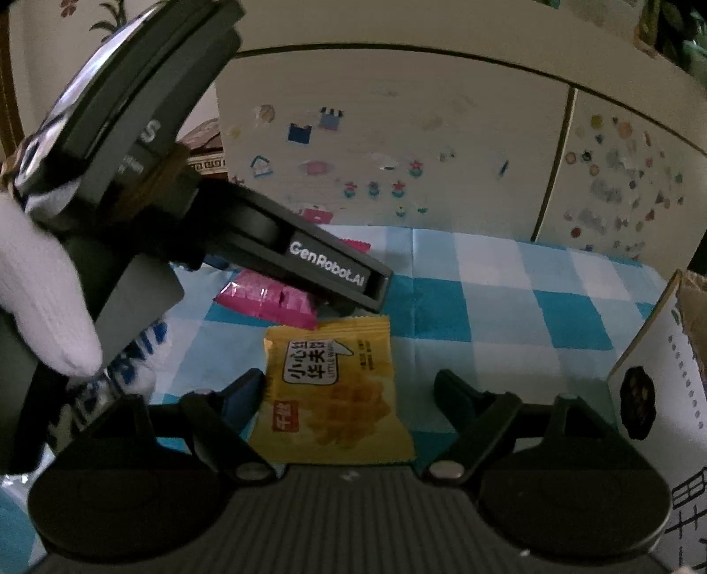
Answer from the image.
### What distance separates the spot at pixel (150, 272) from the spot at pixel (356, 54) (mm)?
It's about 181 millimeters.

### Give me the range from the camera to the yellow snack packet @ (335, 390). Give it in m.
0.123 meters from the camera.

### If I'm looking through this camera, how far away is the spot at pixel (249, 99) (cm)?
Approximately 19.8 centimeters.

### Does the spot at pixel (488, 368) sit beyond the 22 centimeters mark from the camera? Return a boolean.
false

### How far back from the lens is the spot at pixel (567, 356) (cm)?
Close to 16.5 centimeters.

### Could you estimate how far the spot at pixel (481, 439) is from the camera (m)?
Roughly 0.067 meters.

